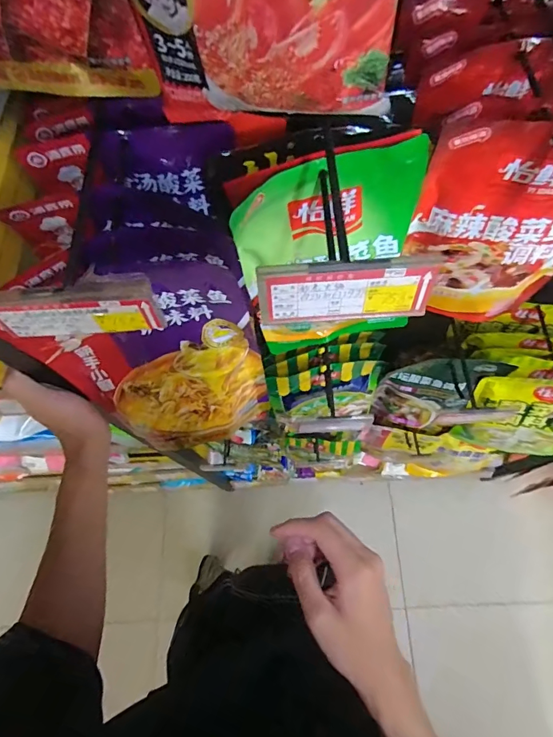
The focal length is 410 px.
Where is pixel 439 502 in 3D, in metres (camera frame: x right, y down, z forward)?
(0.616, 0.503, 1.562)

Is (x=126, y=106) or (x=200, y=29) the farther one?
(x=126, y=106)

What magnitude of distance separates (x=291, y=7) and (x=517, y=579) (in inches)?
75.49

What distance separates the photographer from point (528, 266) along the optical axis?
441 millimetres

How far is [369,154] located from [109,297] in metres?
0.235

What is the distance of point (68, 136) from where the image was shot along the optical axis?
0.370 metres

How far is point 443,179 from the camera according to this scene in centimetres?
38.0

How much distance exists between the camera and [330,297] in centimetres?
24.0

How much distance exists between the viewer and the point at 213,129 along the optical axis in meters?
0.357

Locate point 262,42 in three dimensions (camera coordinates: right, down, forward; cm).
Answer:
(-0.8, -17.4, 21.6)

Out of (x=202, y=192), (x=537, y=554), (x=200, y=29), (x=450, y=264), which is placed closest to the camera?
(x=200, y=29)

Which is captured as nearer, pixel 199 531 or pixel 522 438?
pixel 522 438

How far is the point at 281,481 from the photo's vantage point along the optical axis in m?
1.336

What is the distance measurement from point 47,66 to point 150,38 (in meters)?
0.078

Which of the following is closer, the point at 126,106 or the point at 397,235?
the point at 126,106

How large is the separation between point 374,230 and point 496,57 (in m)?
0.186

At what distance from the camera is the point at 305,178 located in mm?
331

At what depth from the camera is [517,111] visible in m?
0.338

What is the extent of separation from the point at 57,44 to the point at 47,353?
0.223m

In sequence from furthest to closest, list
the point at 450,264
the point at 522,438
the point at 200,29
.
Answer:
the point at 522,438 > the point at 450,264 > the point at 200,29

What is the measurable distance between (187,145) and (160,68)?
0.117m

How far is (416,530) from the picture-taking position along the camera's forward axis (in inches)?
62.50

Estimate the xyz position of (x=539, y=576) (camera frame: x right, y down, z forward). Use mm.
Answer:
(987, 776, 1551)
